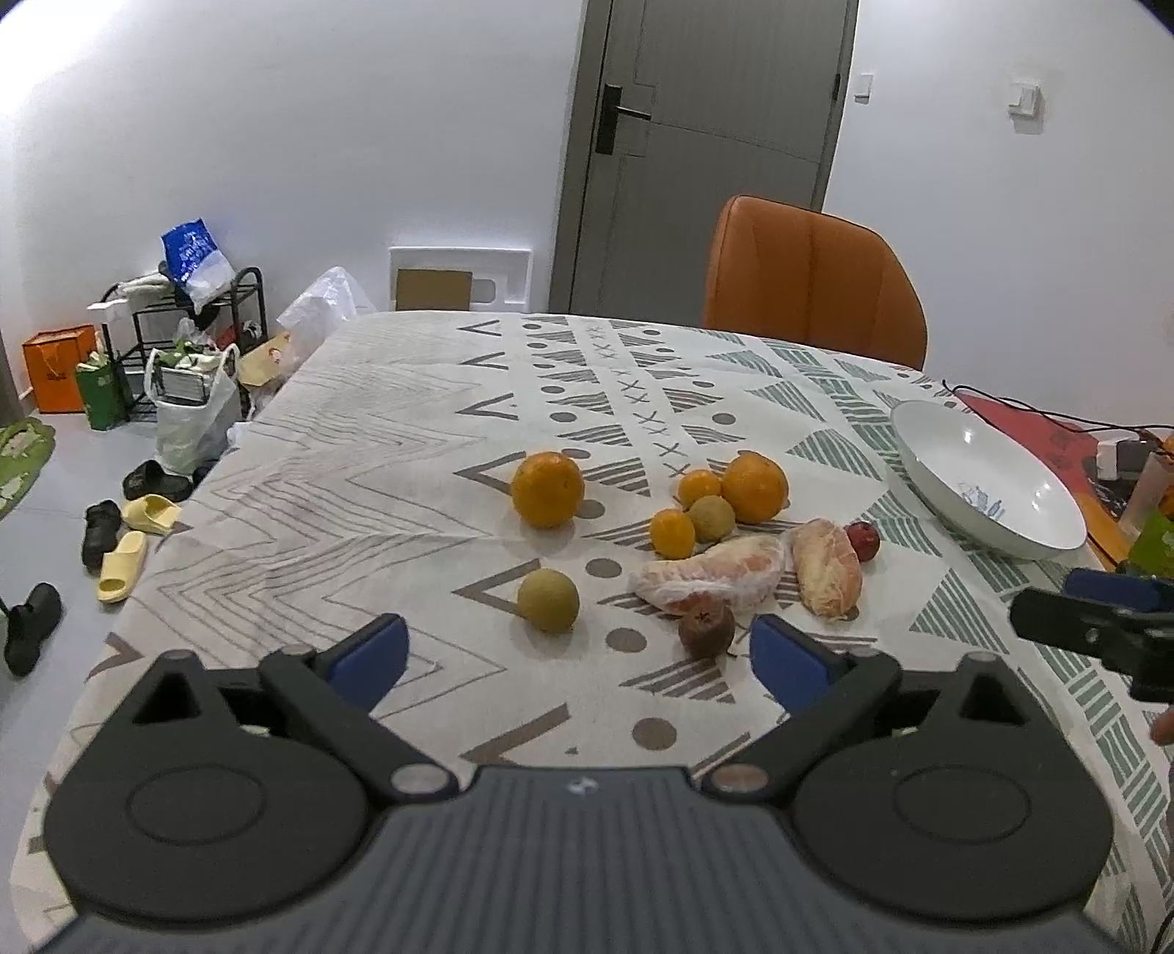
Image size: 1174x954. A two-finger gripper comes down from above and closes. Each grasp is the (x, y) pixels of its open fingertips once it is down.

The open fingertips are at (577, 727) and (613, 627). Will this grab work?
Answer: No

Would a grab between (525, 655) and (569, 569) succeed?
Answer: Yes

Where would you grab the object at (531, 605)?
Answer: [[531, 655], [564, 569]]

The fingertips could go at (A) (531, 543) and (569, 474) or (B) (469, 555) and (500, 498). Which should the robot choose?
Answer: A

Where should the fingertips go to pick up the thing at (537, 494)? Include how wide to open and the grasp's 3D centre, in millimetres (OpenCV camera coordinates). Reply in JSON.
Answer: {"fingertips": [[506, 481], [599, 511]], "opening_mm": 56, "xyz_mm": [-17, 3, 300]}

